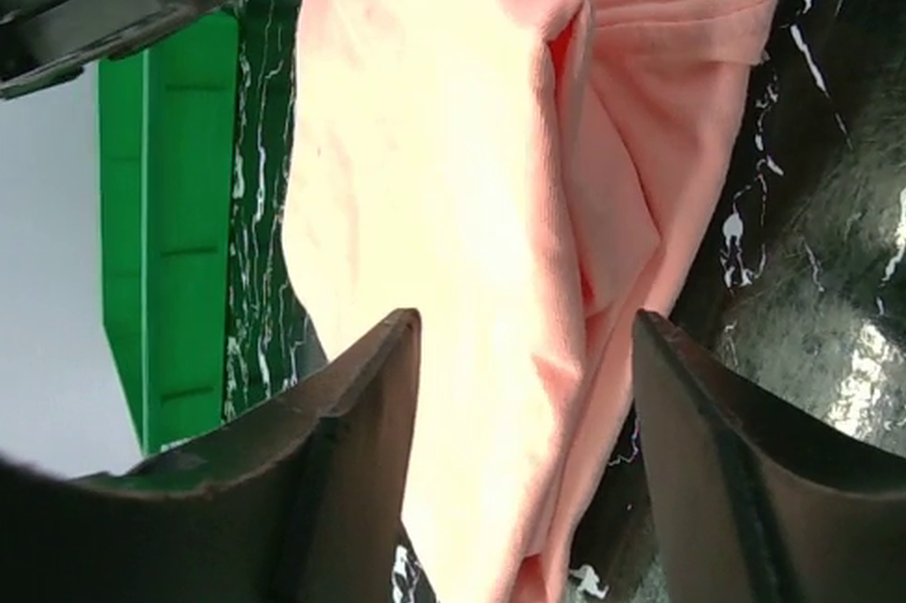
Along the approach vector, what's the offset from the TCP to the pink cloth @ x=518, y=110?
about 41 mm
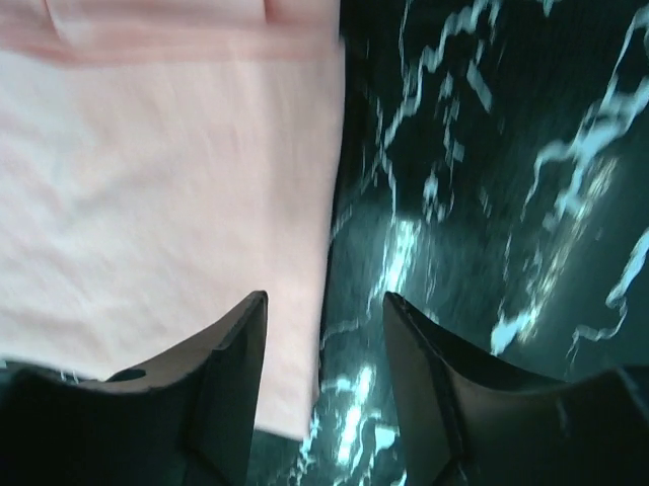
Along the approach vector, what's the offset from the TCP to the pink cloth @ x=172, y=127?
about 77 mm
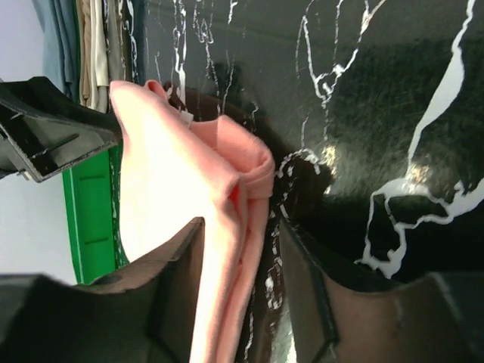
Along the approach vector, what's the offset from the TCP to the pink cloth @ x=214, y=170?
about 18 mm
